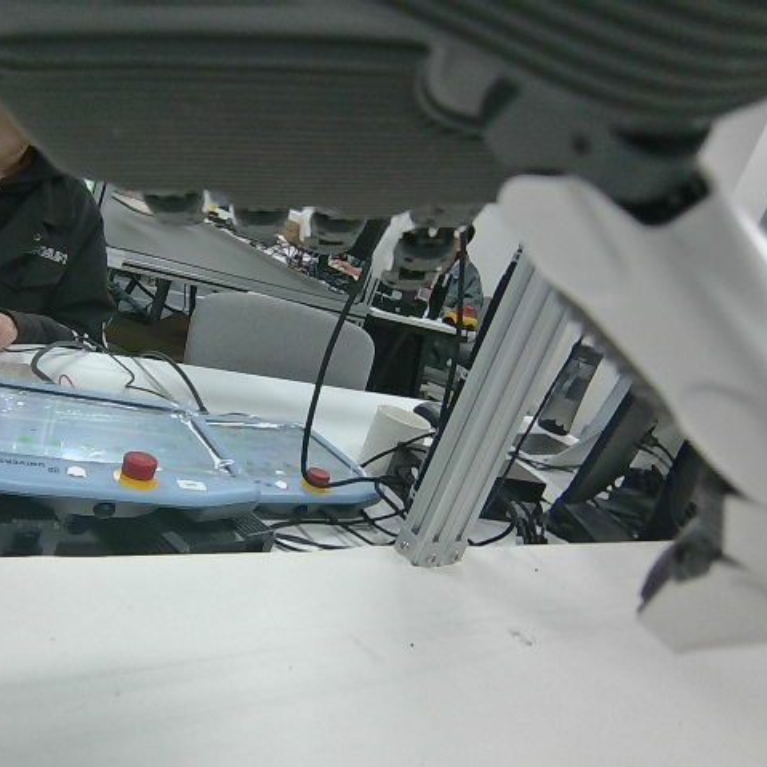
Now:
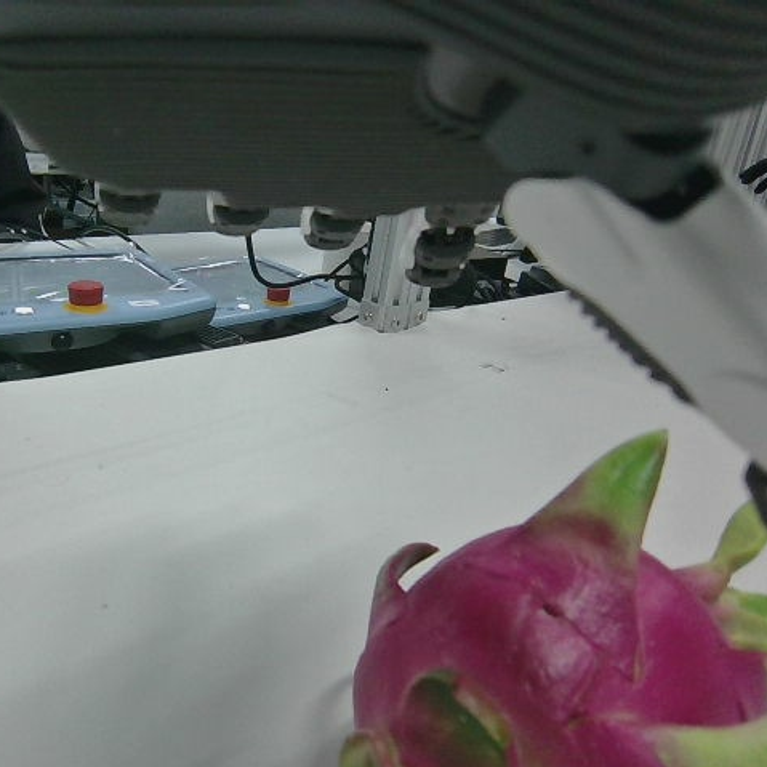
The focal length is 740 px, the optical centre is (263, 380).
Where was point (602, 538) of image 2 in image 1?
out of view
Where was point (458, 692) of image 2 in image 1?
out of view
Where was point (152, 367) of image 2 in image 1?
[187, 565]
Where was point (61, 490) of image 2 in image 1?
[77, 720]
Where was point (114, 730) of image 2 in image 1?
out of view
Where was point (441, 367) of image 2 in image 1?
[469, 625]
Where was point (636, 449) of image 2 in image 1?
out of view
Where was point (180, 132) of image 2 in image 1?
on the gripper
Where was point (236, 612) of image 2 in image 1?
out of view
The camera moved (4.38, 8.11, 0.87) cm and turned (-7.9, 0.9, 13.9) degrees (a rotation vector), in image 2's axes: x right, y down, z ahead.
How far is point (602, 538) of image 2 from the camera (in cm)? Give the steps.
Match in image 1: out of view, so can't triangulate
Depth by eye: about 19.6 cm
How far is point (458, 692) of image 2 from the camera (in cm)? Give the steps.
Match in image 1: out of view, so can't triangulate
Depth by eye: about 17.9 cm
